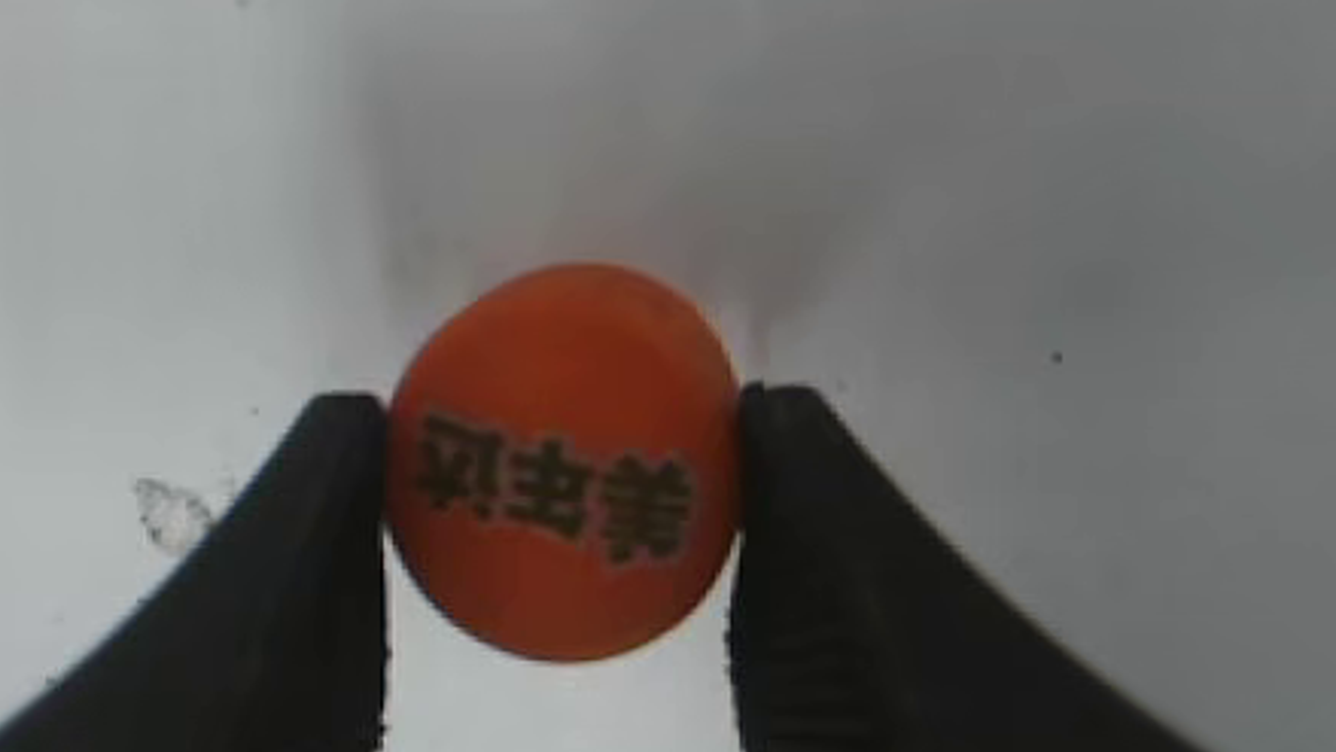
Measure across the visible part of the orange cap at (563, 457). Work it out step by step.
Real span ≈ 3.0 cm
Edge pixels: (563, 266), (563, 662)
Span in pixels = 662 - 266 = 396 px
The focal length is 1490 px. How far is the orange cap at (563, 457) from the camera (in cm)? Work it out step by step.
Distance from the camera = focal length · real span / span in pixels = 1490 · 3.0 / 396 = 11.3 cm
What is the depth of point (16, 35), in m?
0.14
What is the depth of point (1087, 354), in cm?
13.2
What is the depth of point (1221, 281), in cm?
13.0
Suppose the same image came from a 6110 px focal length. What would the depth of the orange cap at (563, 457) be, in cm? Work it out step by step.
Distance from the camera = focal length · real span / span in pixels = 6110 · 3.0 / 396 = 46.3 cm
